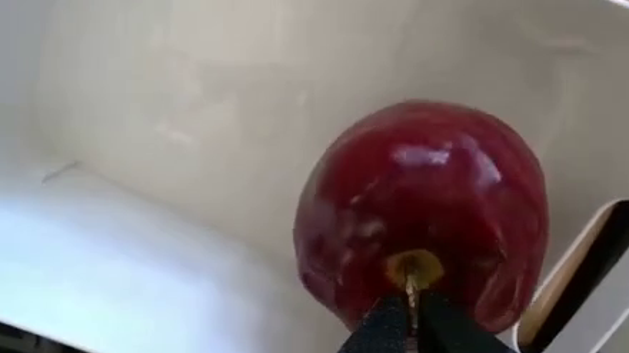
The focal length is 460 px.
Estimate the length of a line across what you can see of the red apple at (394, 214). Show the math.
Actual size ≈ 6.1 cm
Edges: (298, 212), (548, 219)
Size in pixels = √((548 - 298)² + (219 - 212)²) = 250 px
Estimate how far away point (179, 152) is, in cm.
17.4
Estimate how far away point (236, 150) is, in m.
0.174
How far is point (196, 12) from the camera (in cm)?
15.8
